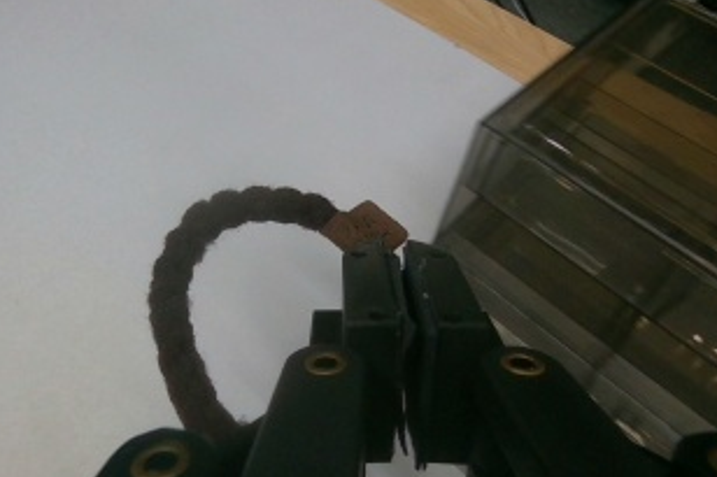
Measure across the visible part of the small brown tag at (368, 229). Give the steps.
Real size ≈ 1.0 cm
Opposite edges: (348, 249), (386, 212)
Apparent size = √((386 - 348)² + (249 - 212)²) = 53 px
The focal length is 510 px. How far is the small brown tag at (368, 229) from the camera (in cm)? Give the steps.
Distance from the camera = focal length × real size / apparent size = 510 × 1.0 / 53 = 9.6 cm
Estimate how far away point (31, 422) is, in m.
0.206
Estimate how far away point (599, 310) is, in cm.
17.9
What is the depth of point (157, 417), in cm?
21.0
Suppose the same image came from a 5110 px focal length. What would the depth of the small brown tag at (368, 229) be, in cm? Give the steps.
Distance from the camera = focal length × real size / apparent size = 5110 × 1.0 / 53 = 96.4 cm
